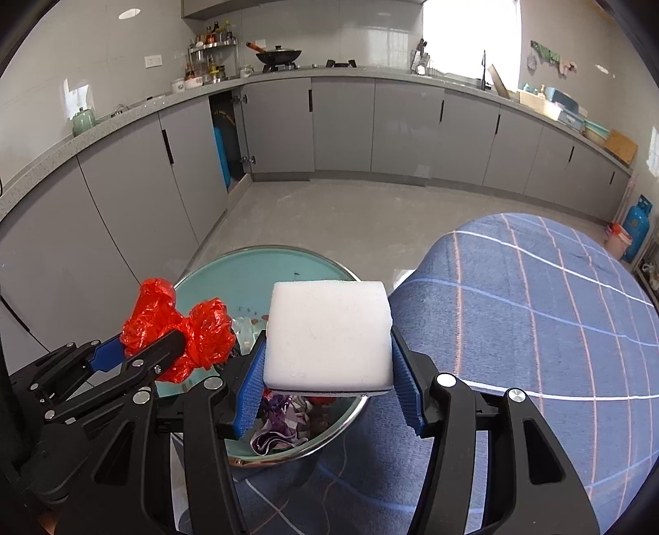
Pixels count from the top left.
Which is the more distant of the point at (426,404) and the point at (289,122)?
Options: the point at (289,122) | the point at (426,404)
Answer: the point at (289,122)
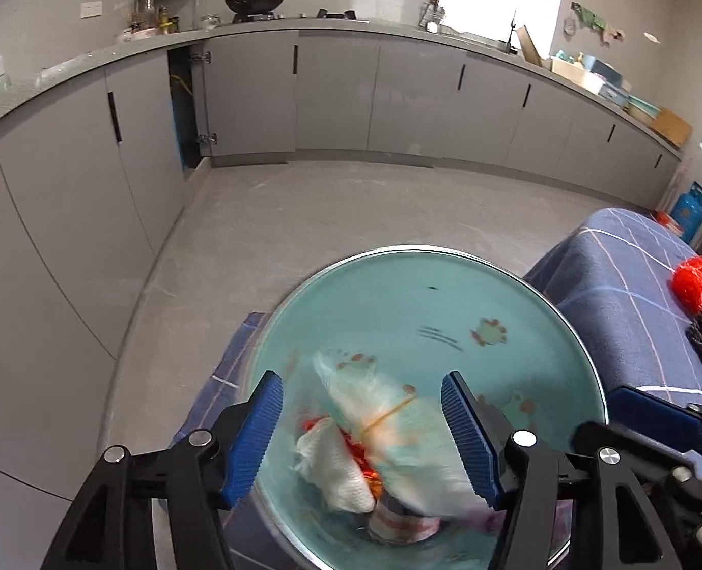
Which is the more distant of the point at (564,213) and the point at (537,371)?
Options: the point at (564,213) | the point at (537,371)
Answer: the point at (564,213)
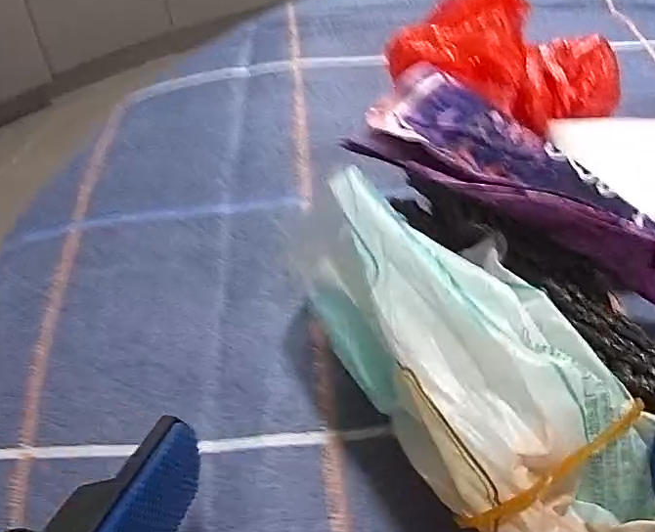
Which is the more distant of the point at (209,242) and the point at (0,520)?
Options: the point at (209,242) | the point at (0,520)
Answer: the point at (209,242)
